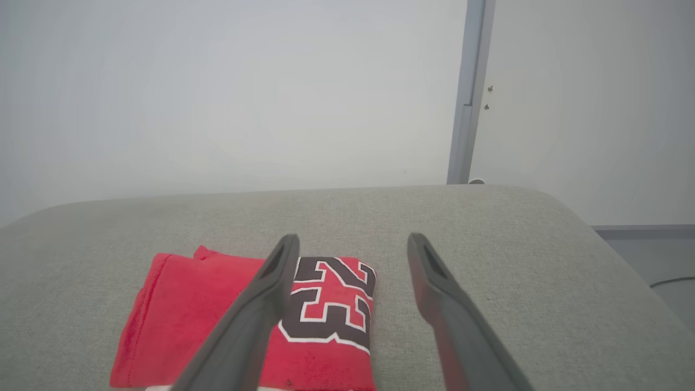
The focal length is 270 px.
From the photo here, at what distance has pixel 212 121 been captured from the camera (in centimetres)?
62.2

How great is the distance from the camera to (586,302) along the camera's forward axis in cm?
23.6

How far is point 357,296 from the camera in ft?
0.72

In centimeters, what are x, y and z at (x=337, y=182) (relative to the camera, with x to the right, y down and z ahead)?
(-2.5, -2.9, 70.1)

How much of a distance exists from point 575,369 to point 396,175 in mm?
529

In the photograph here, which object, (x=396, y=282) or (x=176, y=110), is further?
(x=176, y=110)

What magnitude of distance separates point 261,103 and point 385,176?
343mm

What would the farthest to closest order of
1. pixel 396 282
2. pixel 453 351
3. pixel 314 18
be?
1. pixel 314 18
2. pixel 396 282
3. pixel 453 351

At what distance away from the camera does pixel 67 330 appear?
0.880 ft

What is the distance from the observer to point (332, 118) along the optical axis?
616 mm

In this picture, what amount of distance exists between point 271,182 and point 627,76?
2.771 feet

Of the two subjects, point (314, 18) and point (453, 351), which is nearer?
point (453, 351)

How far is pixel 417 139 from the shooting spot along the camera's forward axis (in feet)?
2.09

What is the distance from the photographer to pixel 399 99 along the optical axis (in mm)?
590

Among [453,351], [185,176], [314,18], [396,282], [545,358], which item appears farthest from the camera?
[185,176]

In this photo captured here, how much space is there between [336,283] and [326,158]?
0.47m

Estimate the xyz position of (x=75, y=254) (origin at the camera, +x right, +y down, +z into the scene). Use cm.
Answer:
(-41.0, 9.2, 38.4)

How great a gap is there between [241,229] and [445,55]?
511 mm

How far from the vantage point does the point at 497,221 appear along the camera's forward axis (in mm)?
357

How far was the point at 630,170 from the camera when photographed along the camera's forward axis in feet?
2.07

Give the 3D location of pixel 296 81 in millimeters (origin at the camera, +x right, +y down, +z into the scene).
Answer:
(-108, -241, 571)

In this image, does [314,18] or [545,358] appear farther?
[314,18]

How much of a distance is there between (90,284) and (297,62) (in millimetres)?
501
